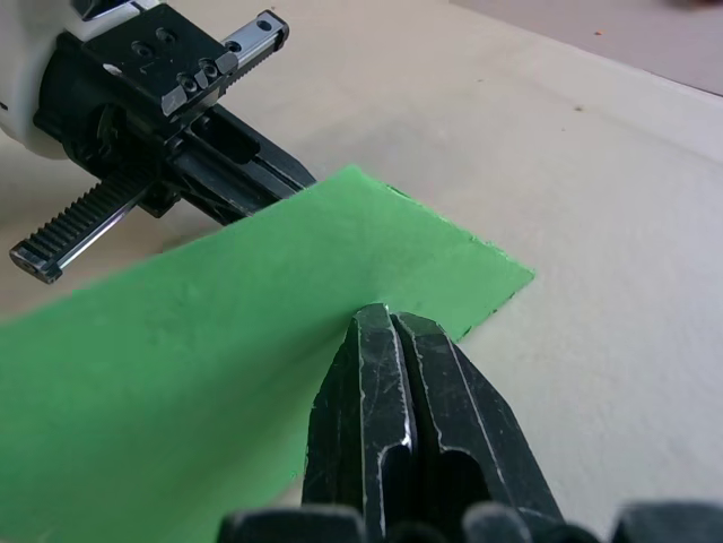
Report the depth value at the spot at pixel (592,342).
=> 12.8 cm
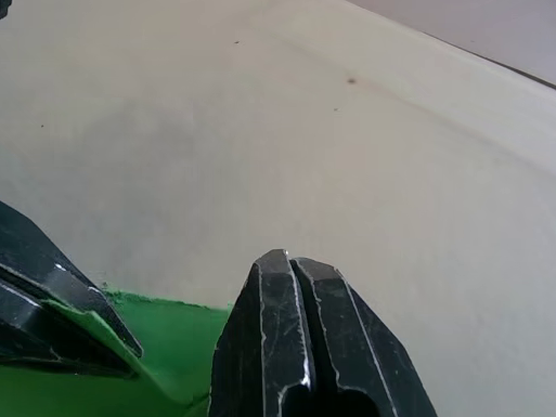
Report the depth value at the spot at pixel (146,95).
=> 16.3 cm
